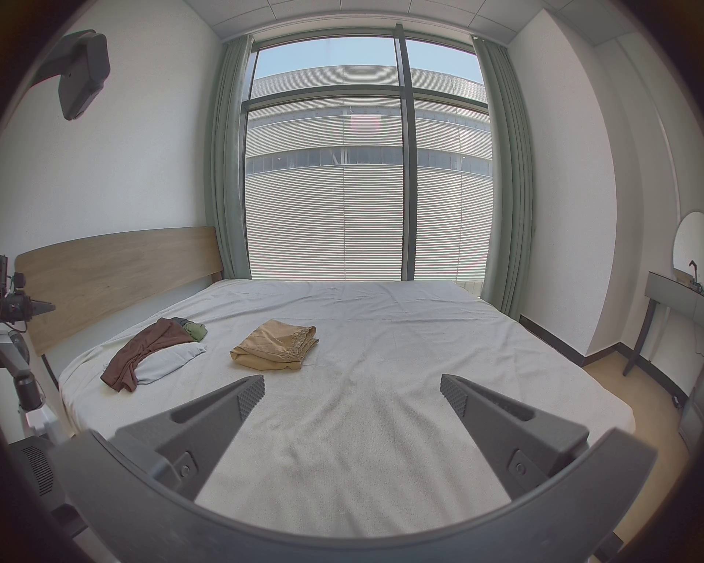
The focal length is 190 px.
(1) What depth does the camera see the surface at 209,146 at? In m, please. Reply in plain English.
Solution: Maybe 1.17 m.
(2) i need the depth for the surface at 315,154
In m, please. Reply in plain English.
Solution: I'd say 1.35 m.
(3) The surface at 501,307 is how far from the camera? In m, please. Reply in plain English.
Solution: Its depth is about 1.38 m.
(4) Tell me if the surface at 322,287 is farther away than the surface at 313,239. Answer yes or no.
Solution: No.
